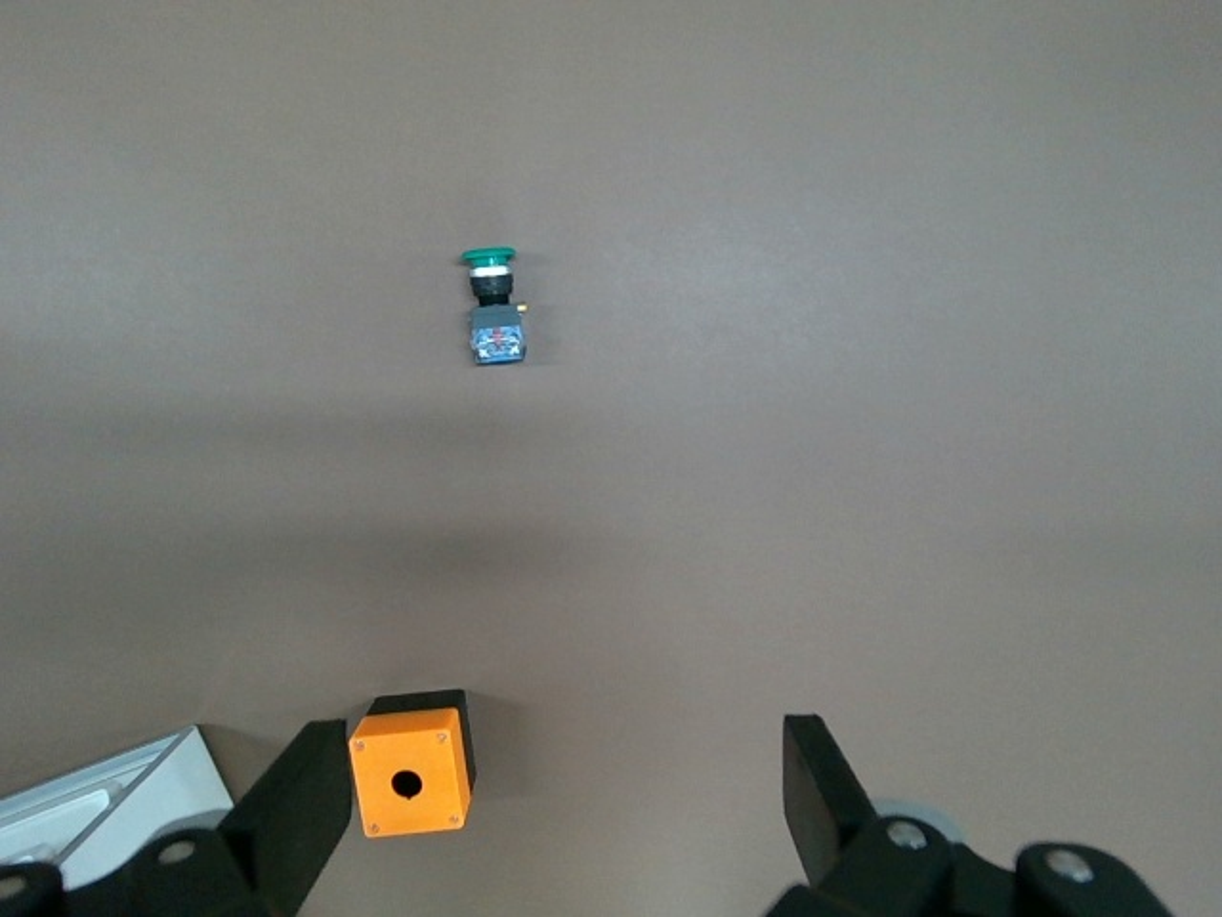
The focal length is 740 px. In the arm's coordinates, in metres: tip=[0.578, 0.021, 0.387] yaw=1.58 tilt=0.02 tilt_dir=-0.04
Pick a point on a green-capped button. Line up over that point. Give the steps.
Green-capped button: pixel (493, 308)
Going straight down, the gripper lands at: (596, 468)
Offset right in the picture ≈ -0.068 m
Offset up in the picture ≈ 0.117 m
Picture right, in the arm's axes = (cos(yaw), sin(yaw)) = (cos(1.58), sin(1.58)) = (-0.009, 1.000)
Picture up, in the arm's axes = (-sin(yaw), cos(yaw)) = (-1.000, -0.009)
Move = offset right × picture right + offset up × picture up = -0.068 × (-0.009, 1.000) + 0.117 × (-1.000, -0.009) = (-0.116, -0.069) m
Target = tip + move = (0.578, 0.021) + (-0.116, -0.069) = (0.462, -0.048) m
Length of the move = √((-0.116)² + (-0.069)²) = 0.135 m
Lined up already (within 0.02 m)? 0.135 ≥ 0.02, so no
